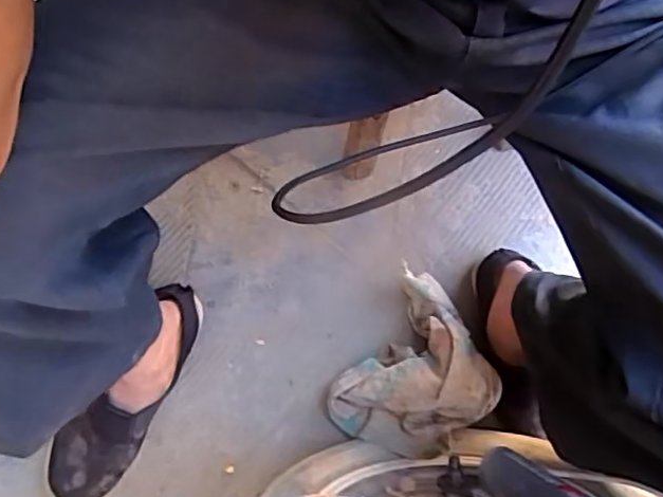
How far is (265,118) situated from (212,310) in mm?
414

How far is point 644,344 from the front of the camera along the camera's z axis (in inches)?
15.38

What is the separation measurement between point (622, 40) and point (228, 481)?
0.60 metres

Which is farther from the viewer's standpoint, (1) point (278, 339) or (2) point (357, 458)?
(1) point (278, 339)

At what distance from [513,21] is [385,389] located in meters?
0.43

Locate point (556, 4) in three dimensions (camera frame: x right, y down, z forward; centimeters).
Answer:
(13.9, -15.1, 37.0)

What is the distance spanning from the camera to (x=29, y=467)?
720 mm

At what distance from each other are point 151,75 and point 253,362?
477mm

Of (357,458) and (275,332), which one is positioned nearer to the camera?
(357,458)

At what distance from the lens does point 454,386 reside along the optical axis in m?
0.67

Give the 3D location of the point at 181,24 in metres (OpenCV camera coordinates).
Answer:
(-0.088, -0.131, 0.350)

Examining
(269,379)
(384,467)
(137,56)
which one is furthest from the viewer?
(269,379)

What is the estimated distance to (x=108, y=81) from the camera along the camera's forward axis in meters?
0.33

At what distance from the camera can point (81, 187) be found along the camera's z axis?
32.8 cm

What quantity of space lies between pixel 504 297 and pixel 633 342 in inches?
11.64

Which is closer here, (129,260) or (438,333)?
(129,260)

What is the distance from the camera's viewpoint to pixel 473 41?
1.304 ft

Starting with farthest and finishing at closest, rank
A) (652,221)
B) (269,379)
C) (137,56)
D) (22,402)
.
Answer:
1. (269,379)
2. (22,402)
3. (652,221)
4. (137,56)

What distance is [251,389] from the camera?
75.1 centimetres

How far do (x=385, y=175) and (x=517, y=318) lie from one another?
26.5 centimetres

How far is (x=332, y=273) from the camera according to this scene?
78.4cm

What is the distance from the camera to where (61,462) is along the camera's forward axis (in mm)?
695

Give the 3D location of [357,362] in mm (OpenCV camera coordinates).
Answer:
(32, 135, 761)
